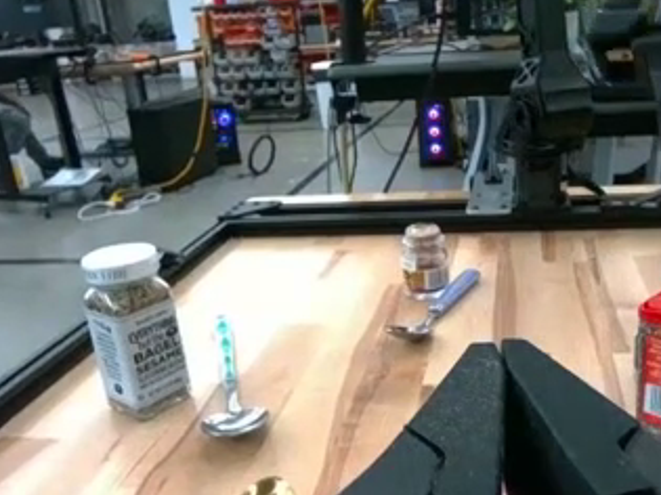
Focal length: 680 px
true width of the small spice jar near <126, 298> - 5 centimeters
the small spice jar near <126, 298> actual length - 11 centimeters
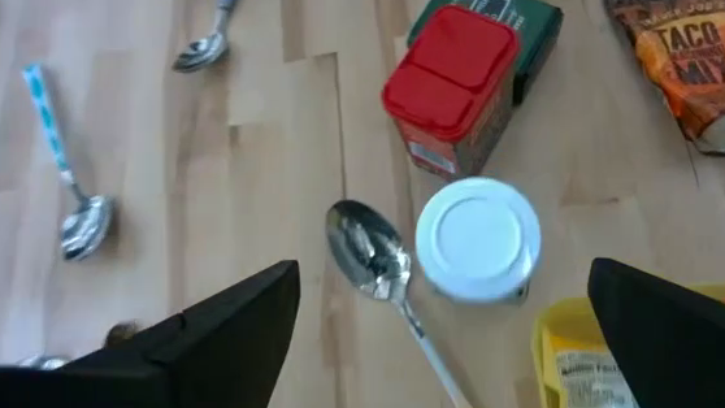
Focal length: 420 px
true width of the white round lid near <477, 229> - 4 centimeters
